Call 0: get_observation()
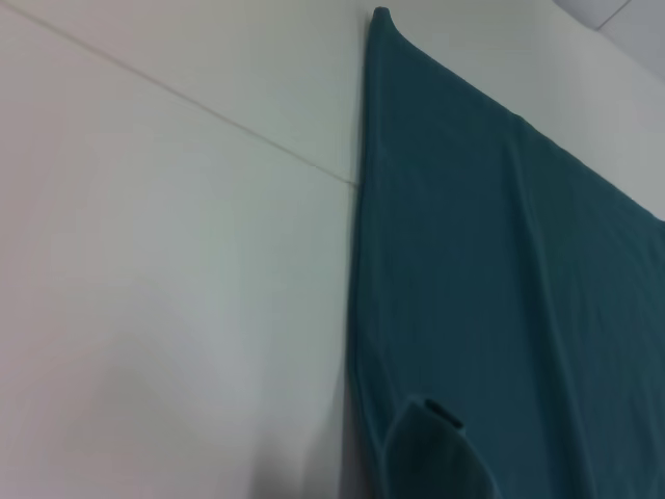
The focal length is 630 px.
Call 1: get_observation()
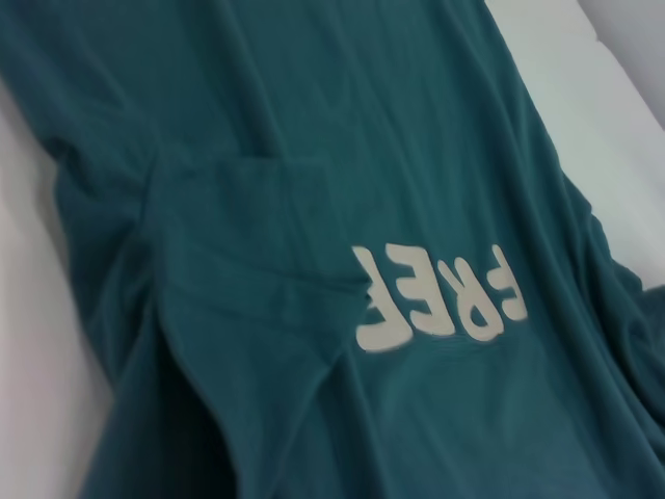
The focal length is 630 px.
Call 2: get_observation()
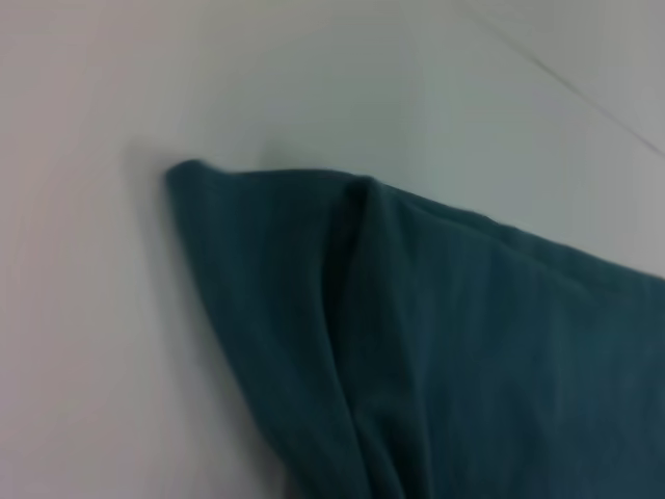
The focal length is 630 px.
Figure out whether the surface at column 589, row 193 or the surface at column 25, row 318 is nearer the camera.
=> the surface at column 25, row 318
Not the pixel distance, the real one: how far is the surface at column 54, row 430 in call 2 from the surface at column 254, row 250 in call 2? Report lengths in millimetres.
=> 82 millimetres
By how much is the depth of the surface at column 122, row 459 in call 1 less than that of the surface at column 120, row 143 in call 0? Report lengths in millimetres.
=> 124 millimetres
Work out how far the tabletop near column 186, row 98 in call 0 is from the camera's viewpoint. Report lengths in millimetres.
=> 362 millimetres
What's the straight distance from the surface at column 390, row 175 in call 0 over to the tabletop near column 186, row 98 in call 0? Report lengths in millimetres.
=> 149 millimetres
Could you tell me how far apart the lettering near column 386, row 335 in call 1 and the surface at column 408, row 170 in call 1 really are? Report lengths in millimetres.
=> 123 millimetres
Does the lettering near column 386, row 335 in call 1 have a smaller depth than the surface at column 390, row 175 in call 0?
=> yes
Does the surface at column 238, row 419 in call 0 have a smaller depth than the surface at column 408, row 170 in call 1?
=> yes
